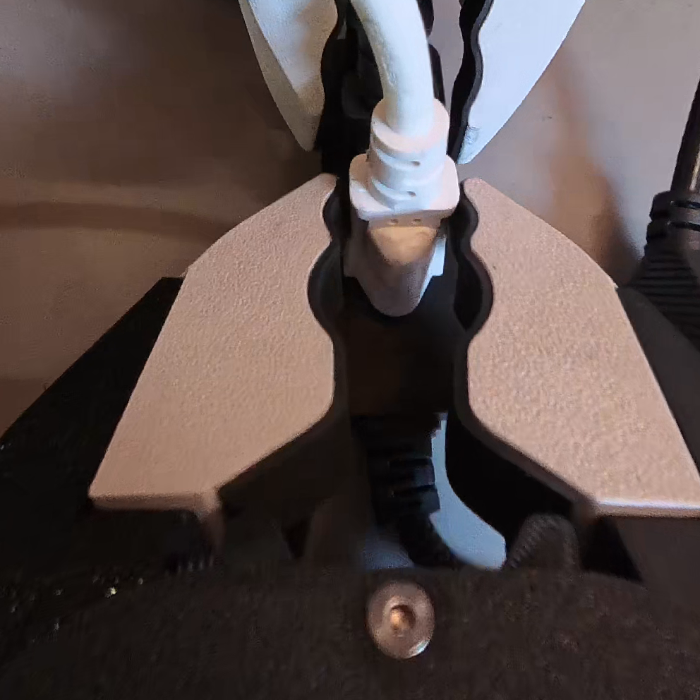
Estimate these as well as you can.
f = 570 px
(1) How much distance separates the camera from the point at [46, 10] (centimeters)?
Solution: 20.1 centimeters
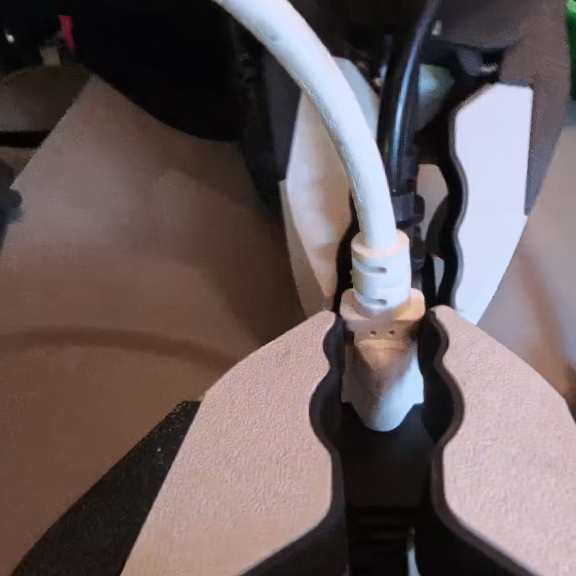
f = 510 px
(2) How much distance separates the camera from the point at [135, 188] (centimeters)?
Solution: 29.4 centimeters
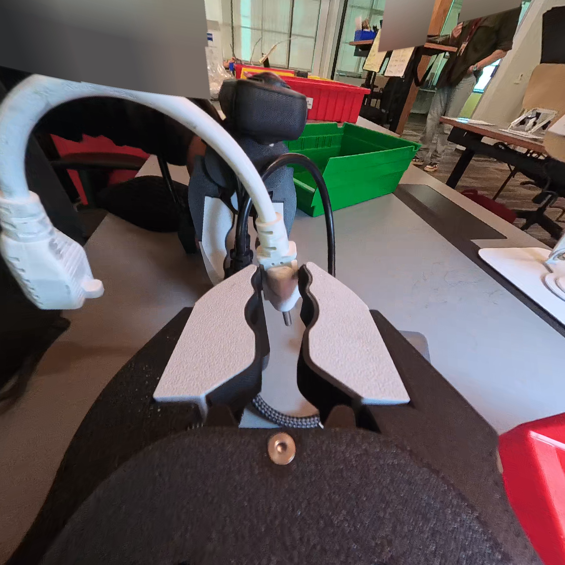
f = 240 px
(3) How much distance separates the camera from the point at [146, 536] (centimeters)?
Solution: 3.9 centimeters
